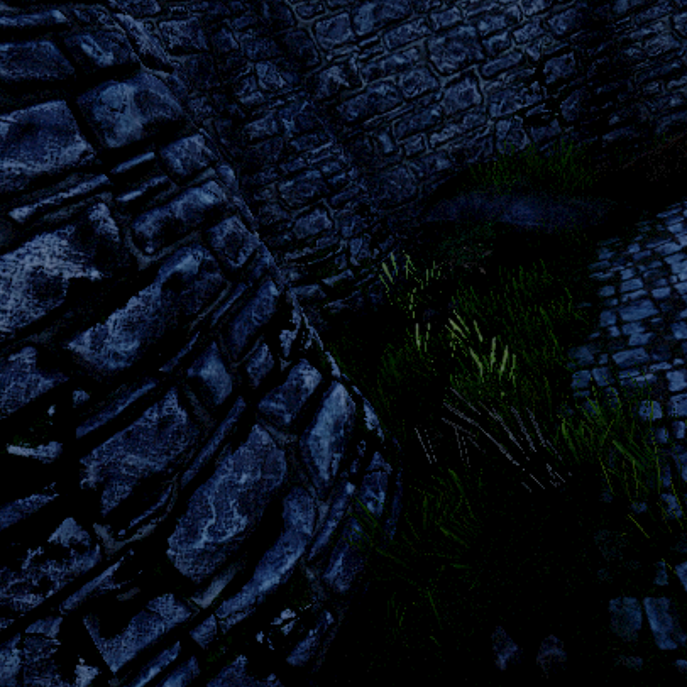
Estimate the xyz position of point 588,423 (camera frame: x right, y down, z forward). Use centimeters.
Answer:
(222, 71, 484)

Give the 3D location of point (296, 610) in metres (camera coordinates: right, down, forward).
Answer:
(-0.31, 1.88, 4.11)

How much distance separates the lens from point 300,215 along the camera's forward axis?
947cm

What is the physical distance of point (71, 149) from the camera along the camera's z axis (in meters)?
3.34

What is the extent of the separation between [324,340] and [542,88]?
7279 mm

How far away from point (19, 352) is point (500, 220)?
9017mm

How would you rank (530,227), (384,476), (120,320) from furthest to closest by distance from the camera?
(530,227) → (384,476) → (120,320)

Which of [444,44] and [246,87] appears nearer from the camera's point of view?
[246,87]

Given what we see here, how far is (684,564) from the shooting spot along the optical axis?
352cm

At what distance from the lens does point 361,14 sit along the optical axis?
9.91m

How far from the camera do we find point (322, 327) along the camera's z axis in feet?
33.3

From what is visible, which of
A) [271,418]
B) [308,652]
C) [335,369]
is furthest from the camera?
[335,369]

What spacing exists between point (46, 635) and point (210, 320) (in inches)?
83.9

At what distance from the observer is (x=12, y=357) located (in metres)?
3.14

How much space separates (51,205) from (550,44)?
11208 mm

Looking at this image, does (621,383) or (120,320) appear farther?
(621,383)

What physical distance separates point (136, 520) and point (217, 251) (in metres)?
1.99

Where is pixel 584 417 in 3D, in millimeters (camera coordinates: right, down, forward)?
(2174, 643, 4798)

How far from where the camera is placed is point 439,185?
1127cm

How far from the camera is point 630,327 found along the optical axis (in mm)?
6159

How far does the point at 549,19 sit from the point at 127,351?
37.5 feet

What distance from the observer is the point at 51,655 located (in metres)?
3.58

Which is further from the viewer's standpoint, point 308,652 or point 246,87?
point 246,87
